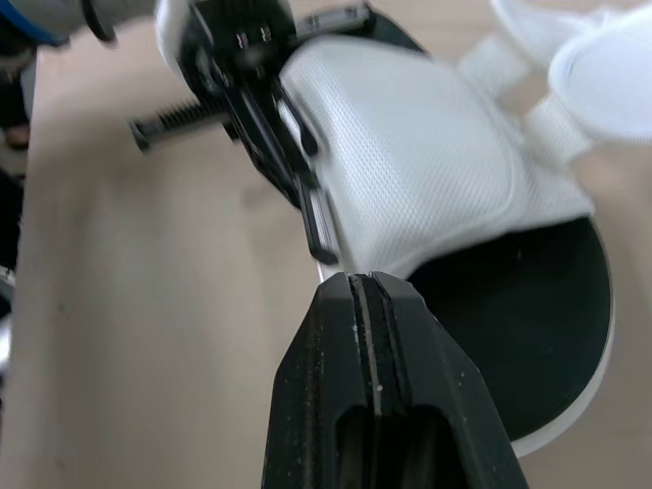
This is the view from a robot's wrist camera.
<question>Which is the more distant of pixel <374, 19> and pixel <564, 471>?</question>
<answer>pixel <374, 19></answer>
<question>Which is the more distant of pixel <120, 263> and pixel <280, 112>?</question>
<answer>pixel <120, 263></answer>
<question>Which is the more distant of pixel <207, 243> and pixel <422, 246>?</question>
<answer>pixel <207, 243></answer>
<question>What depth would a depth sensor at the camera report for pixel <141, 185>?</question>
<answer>224 millimeters</answer>
